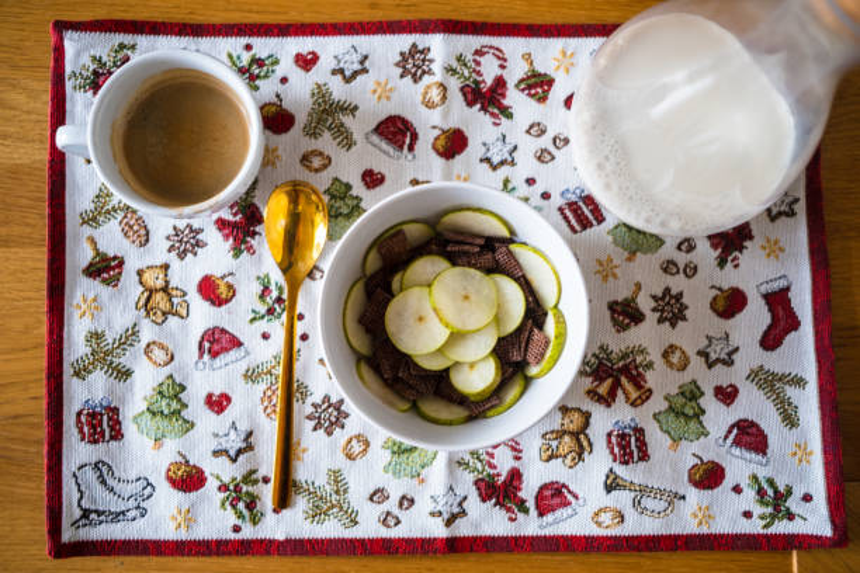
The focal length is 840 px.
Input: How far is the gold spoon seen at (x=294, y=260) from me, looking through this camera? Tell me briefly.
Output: 51.9 cm or so.
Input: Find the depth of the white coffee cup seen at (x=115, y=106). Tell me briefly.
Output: Approximately 50.4 cm.
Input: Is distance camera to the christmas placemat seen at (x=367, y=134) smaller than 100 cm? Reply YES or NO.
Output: YES
